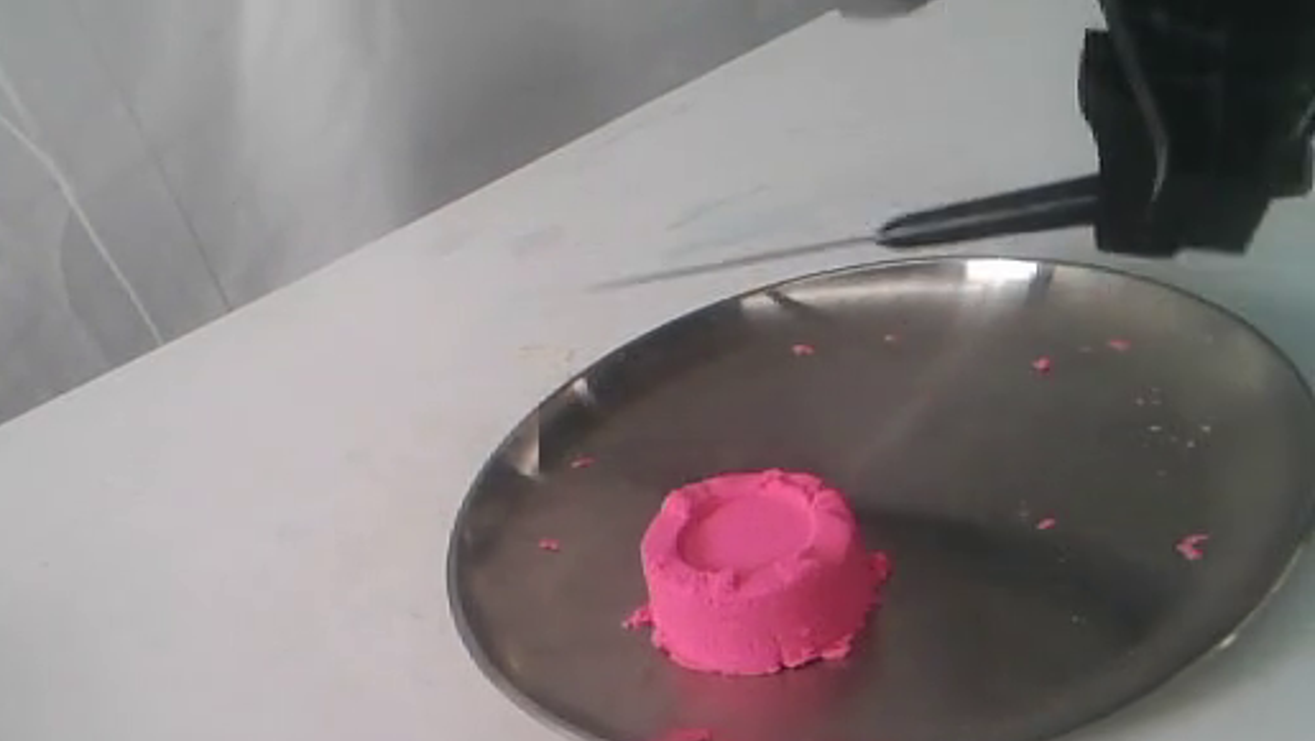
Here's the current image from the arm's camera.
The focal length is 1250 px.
1. Looking at this image, is the pink dough too wide for a gripper whose fingers open to 4.4 in?
no
2. Seen from the wrist camera, is moving the steel plate at (1012, 430) toward the pink dough a move to the right or to the left?
left
3. Picture-wise, does getting the pink dough to the steel plate at (1012, 430) require moving it down or up?
up
